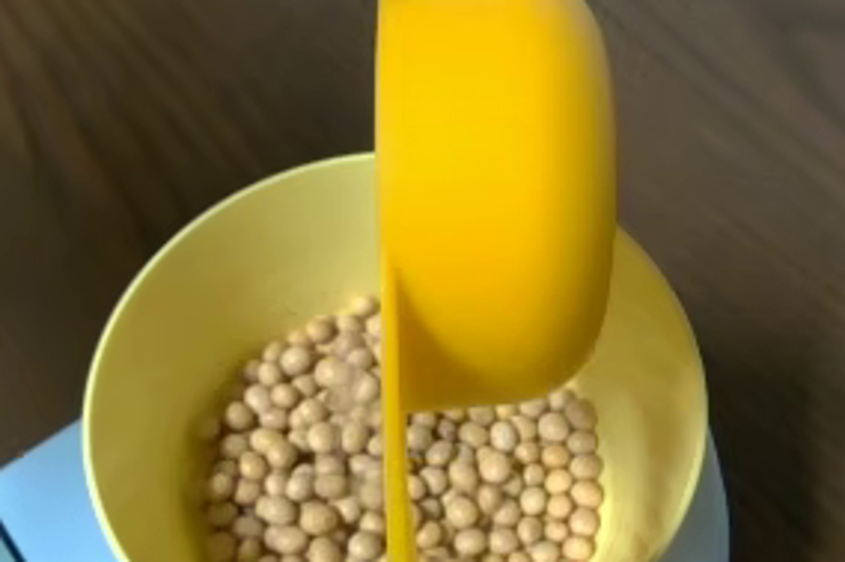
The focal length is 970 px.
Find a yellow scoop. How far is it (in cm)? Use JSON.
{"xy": [495, 69], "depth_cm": 11.7}
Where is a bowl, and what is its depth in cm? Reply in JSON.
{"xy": [269, 263], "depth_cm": 22.3}
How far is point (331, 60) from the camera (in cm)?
35.7
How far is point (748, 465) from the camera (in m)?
0.265
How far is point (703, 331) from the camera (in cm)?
28.7
